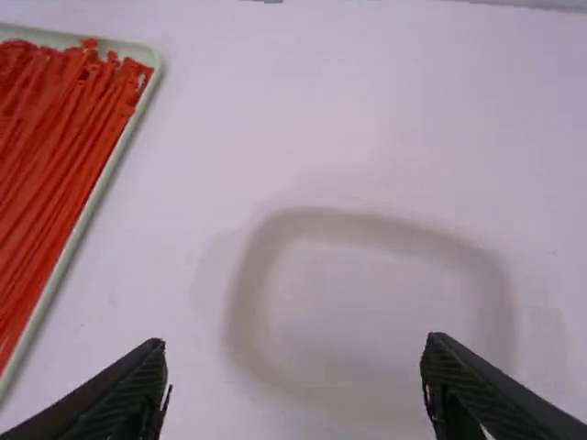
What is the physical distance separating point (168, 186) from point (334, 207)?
15.6cm

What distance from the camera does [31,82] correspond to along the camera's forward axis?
14.45 inches

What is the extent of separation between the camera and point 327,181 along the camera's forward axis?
1.028 feet

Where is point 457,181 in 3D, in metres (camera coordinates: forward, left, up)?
(0.304, -0.138, 0.036)

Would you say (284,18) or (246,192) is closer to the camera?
(246,192)

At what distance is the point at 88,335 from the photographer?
11.07 inches

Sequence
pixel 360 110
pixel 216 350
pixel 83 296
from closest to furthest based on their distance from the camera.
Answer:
pixel 216 350, pixel 83 296, pixel 360 110

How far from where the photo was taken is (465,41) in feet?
1.18

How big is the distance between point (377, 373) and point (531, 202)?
0.19m

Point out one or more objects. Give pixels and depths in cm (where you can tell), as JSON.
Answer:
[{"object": "tie heads", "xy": [64, 101]}, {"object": "dish", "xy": [367, 302], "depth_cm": 27.2}]

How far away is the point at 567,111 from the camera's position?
32.1 centimetres

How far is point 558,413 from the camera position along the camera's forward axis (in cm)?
5.7

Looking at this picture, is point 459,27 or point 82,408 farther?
point 459,27

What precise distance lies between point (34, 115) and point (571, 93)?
51.3 centimetres

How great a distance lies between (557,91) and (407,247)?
21.6 centimetres

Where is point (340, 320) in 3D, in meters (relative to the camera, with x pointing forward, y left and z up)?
(0.269, -0.034, -0.072)

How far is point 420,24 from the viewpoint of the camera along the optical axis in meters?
0.37

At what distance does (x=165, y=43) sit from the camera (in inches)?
15.32
